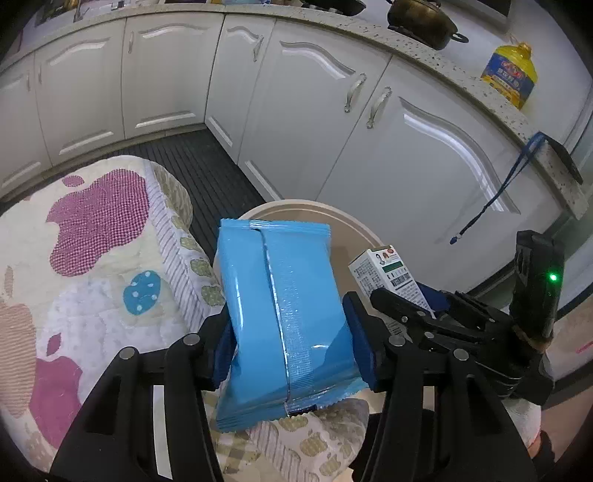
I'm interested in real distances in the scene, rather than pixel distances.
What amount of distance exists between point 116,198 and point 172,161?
0.941 metres

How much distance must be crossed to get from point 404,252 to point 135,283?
51.2 centimetres

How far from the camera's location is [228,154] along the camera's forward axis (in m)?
0.988

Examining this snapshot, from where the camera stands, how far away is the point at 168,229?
0.573 feet

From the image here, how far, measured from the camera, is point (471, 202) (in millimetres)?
325

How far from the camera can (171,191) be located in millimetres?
315

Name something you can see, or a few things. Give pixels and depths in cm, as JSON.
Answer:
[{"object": "blue packet", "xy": [282, 319], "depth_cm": 9.5}]

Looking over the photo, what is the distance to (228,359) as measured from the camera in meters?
0.082

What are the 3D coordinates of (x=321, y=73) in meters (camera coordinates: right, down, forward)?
(0.072, -0.434, 0.466)

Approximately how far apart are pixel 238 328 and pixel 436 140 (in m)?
0.449

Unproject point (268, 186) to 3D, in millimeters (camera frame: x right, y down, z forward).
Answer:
(-94, -211, 833)

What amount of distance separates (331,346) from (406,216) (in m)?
0.438

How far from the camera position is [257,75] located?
0.648 metres

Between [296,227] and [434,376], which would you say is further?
[296,227]

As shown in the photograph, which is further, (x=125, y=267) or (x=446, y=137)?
(x=446, y=137)

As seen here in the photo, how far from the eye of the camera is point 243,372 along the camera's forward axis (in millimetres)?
83

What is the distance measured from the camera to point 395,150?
0.416 meters

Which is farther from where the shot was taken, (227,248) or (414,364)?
(227,248)
